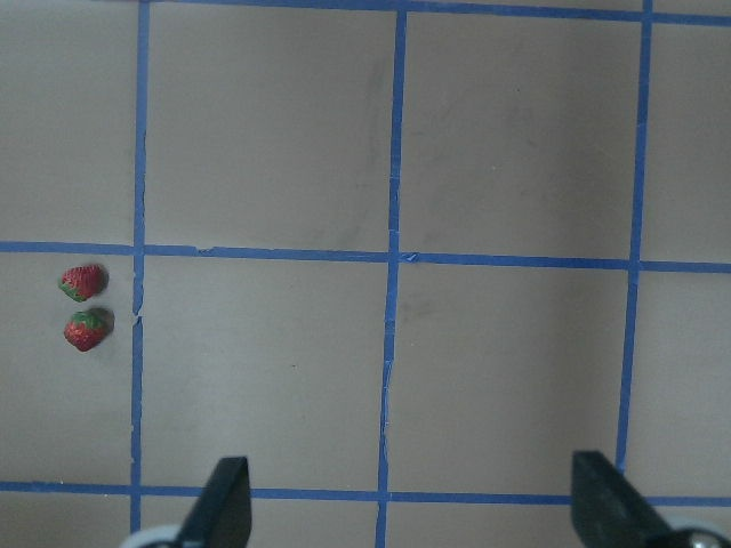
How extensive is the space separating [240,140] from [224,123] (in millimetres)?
22

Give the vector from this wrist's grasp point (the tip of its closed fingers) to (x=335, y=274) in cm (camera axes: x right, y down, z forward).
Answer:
(-4.3, -5.9, 35.1)

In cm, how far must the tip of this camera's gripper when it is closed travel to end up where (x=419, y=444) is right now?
38.0

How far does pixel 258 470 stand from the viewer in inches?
20.48

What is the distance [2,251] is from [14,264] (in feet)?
0.05

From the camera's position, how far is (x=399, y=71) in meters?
0.50

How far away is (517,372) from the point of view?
0.52m

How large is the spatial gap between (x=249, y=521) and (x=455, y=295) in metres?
0.39

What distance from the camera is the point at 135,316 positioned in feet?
1.67

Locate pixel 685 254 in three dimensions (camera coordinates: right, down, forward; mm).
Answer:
(312, -22, 517)

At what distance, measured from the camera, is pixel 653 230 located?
51.5cm

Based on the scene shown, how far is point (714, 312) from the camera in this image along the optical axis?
1.711ft

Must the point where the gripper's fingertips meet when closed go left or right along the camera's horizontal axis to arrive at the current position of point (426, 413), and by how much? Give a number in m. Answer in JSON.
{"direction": "right", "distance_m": 0.046}

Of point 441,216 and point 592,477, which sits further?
point 441,216

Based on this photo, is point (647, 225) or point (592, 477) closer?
point (592, 477)

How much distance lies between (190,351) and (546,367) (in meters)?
0.35

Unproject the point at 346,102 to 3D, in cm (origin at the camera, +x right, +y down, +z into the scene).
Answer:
(-1.9, -16.5, 50.1)

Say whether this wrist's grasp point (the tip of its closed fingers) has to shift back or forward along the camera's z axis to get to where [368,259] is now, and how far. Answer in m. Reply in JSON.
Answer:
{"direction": "forward", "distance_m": 0.351}

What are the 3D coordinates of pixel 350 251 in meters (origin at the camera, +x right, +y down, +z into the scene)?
(-0.016, -0.023, 0.510)

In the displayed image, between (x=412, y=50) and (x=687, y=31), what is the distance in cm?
26.3

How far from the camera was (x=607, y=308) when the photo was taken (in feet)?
1.70

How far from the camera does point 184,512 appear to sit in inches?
20.49

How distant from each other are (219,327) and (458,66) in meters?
0.34

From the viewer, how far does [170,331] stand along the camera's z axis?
1.674 ft
